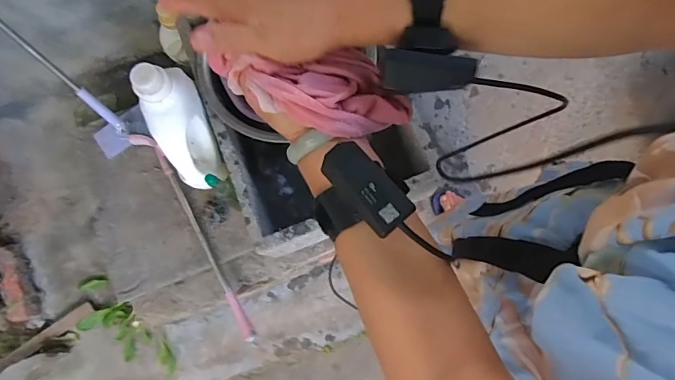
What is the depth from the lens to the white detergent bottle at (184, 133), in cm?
91.7
